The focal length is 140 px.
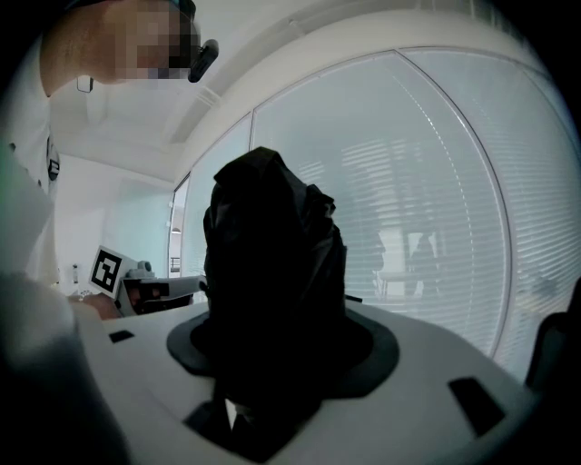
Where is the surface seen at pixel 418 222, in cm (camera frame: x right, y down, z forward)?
(40.7, -2.7, 34.5)

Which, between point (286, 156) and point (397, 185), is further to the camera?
point (286, 156)

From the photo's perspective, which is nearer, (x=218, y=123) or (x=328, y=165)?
(x=328, y=165)

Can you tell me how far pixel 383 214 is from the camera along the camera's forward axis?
41.0 cm

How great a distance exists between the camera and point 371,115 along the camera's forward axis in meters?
0.44

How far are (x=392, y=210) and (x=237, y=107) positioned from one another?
1662 millimetres

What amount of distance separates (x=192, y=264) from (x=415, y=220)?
1577 mm

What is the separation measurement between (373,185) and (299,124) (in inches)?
21.16

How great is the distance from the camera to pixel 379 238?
411mm

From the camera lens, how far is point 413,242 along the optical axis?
0.35m

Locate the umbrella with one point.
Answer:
(271,272)

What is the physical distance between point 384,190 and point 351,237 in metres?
0.20

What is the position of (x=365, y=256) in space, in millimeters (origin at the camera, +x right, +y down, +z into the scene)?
(254, 85, 429)

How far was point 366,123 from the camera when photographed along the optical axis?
1.488 ft

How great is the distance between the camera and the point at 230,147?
100.6cm

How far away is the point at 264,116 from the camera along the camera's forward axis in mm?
832

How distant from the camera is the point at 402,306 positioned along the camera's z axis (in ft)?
1.12

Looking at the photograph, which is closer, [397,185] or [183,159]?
[397,185]
